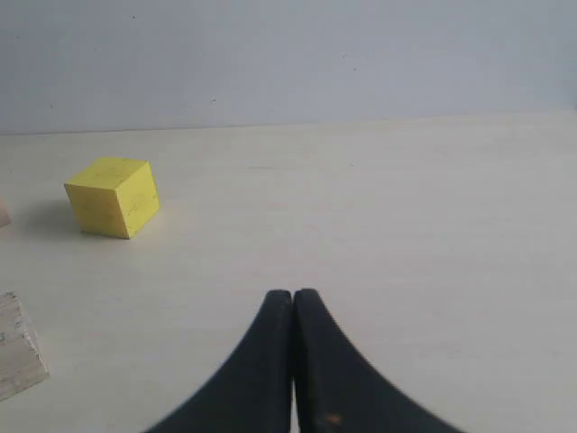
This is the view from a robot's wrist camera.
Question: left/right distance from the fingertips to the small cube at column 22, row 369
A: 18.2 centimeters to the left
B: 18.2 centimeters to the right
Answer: A

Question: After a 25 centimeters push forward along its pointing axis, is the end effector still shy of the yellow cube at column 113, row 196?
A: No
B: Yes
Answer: B

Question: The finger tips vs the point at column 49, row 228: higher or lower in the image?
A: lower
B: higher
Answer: A

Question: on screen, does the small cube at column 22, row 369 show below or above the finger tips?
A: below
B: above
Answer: A

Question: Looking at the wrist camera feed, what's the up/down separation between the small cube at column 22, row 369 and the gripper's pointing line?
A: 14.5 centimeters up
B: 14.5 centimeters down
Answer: B

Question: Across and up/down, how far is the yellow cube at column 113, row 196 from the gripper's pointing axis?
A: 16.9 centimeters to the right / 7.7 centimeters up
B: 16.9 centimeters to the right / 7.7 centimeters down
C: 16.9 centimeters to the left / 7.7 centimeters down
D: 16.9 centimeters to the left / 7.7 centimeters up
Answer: C

